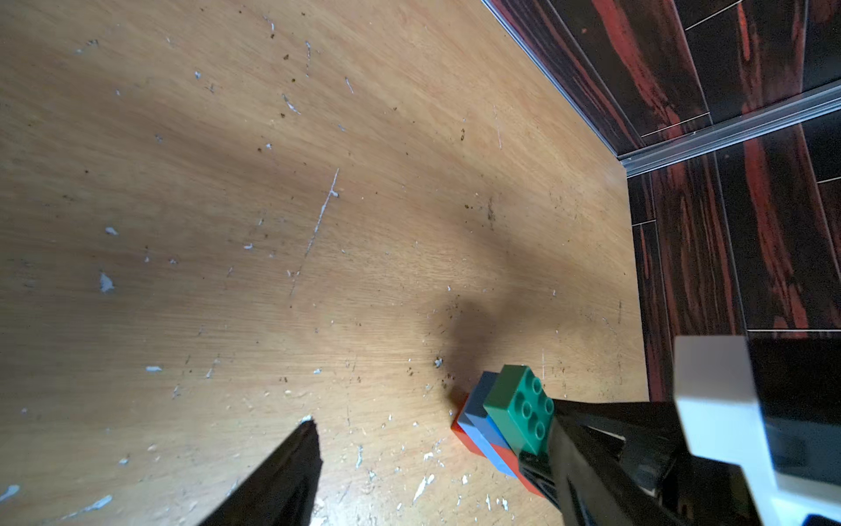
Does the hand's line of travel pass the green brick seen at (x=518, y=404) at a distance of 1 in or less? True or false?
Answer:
False.
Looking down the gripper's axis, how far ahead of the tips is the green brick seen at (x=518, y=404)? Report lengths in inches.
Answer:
Roughly 2.1 in.
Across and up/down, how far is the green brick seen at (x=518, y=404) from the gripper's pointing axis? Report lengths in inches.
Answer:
1.9 in right and 2.0 in down.
